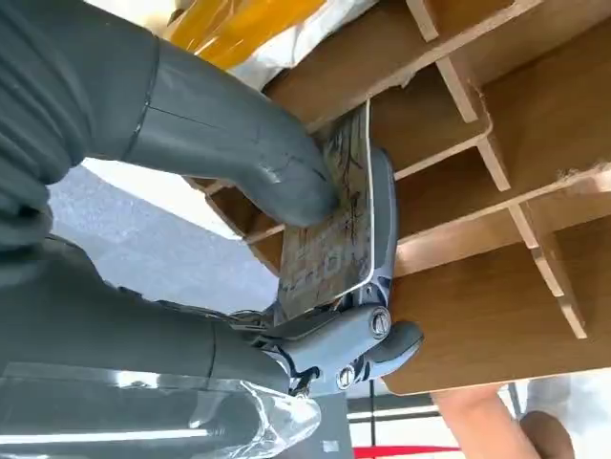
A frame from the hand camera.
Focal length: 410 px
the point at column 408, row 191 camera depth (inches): 6.6
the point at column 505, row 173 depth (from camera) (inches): 5.3
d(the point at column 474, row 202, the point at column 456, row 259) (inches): 3.4
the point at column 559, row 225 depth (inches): 7.4
